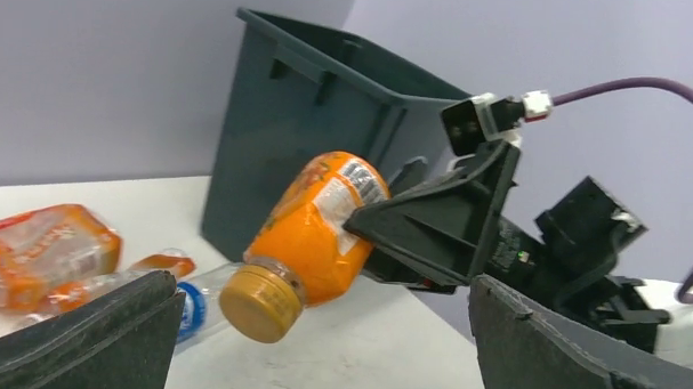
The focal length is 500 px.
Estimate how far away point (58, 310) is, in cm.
49.0
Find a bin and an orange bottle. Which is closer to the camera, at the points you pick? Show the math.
Bin: pixel (329, 94), depth: about 57.0 cm
Orange bottle: pixel (306, 257), depth: about 25.4 cm
Comparison: 25.4 < 57.0
Answer: orange bottle
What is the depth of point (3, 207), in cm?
65.1
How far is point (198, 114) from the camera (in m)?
0.860
